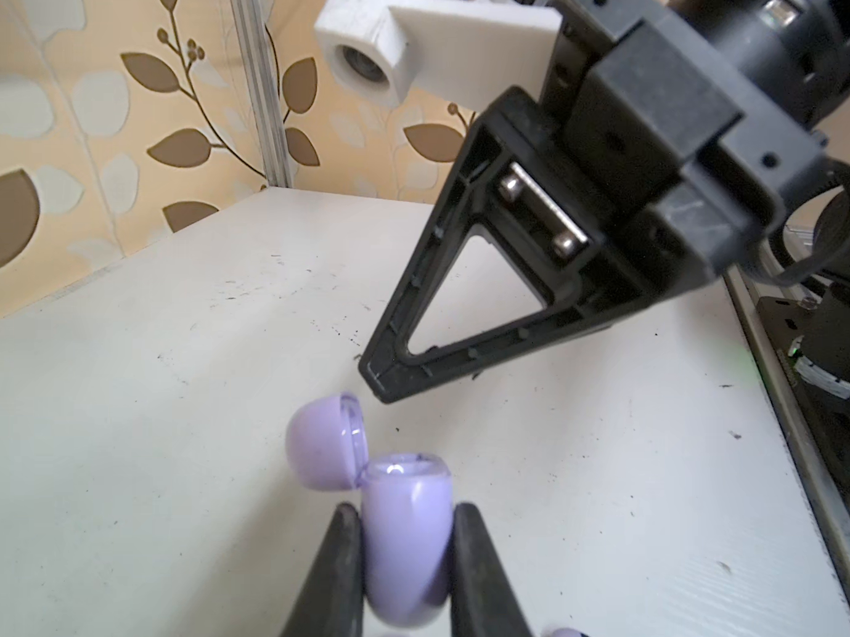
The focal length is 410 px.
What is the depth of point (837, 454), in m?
0.246
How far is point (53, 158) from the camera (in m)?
0.493
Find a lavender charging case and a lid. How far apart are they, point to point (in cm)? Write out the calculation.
Lavender charging case: pixel (402, 482), depth: about 8.3 cm
Lid: pixel (324, 433), depth: about 9.0 cm
Offset across the image: about 1.8 cm
Depth offset = 9.0 - 8.3 = 0.7 cm
Straight-line distance = sqrt(offset across the image^2 + depth offset^2) = sqrt(1.8^2 + 0.7^2) = 1.9 cm
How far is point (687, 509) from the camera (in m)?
0.237
